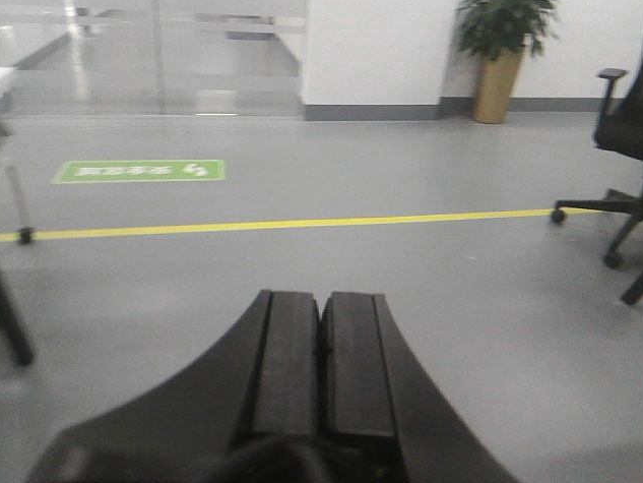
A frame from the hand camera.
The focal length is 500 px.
(1) For the point at (x=326, y=333) and the point at (x=113, y=256), which is farther from the camera? Tell me briefly.
Solution: The point at (x=113, y=256), by depth.
(2) The point at (x=532, y=333) is how far from the camera (feet)? Tell me briefly.
Solution: Somewhere near 5.2 ft.
(3) distance camera the point at (x=526, y=388)
Report lengths in feet. Tell me briefly.
Solution: Roughly 4.5 ft from the viewpoint.
(4) Looking at this photo, what's the depth of the point at (x=301, y=230) (feet)? Tell me briefly.
Solution: About 6.9 ft from the camera.
(5) How far off is the point at (x=183, y=246) from whoever took this picture (feet)? Tell me briefly.
Solution: Depth: 6.3 ft.
(6) At what distance from the camera does the point at (x=530, y=167) appear (feet)? Tell me briefly.
Solution: I'd say 9.6 ft.
